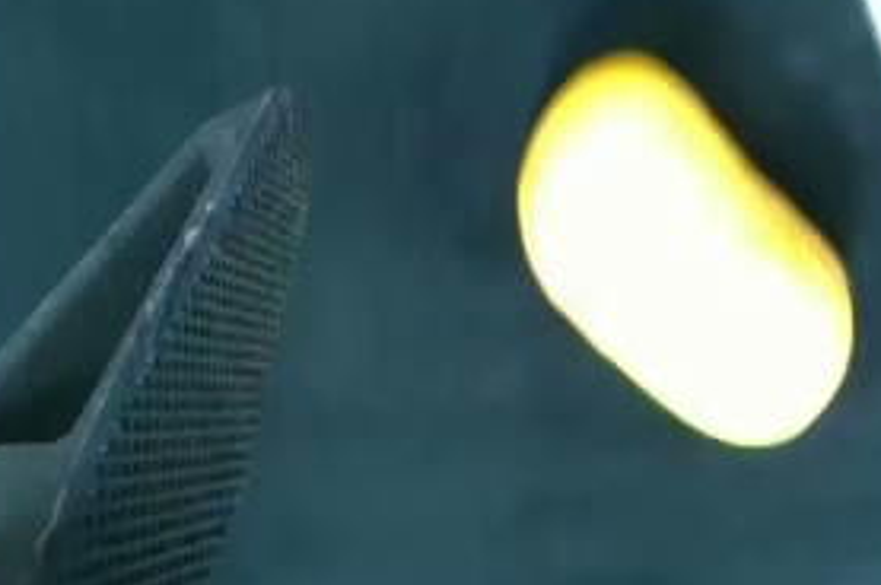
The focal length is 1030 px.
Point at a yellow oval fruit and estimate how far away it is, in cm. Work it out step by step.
Position in the image: (685, 262)
Endpoints: (589, 339), (766, 183)
Size in the image = sqrt((766 - 589)**2 + (339 - 183)**2) = 236 px
True size ~ 5.6 cm
Depth = focal length * true size / size in the image = 1030 * 5.6 / 236 = 24.4 cm
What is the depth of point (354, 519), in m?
0.313
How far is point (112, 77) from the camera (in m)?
0.224
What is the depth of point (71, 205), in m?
0.238
